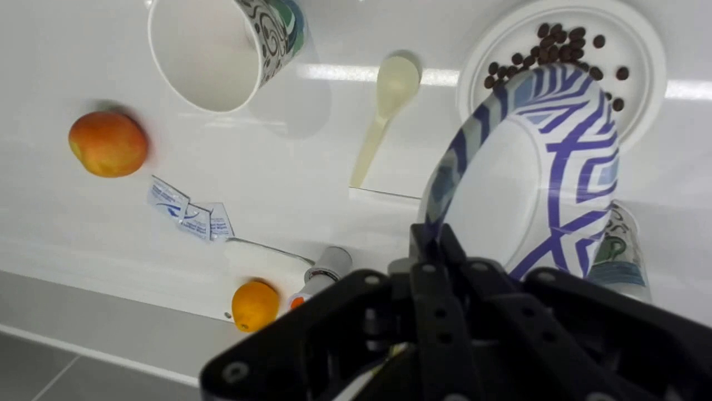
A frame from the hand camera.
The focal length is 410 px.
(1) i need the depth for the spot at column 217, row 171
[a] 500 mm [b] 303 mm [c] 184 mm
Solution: a
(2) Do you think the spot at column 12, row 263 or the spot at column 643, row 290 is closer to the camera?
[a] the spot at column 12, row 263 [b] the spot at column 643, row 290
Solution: b
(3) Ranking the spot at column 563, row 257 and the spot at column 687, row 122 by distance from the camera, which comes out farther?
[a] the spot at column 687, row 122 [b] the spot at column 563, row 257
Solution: a
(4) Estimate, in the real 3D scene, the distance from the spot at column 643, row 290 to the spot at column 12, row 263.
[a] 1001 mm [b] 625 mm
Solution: a
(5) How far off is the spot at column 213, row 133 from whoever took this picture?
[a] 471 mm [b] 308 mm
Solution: a
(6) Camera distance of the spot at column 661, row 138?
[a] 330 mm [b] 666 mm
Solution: a
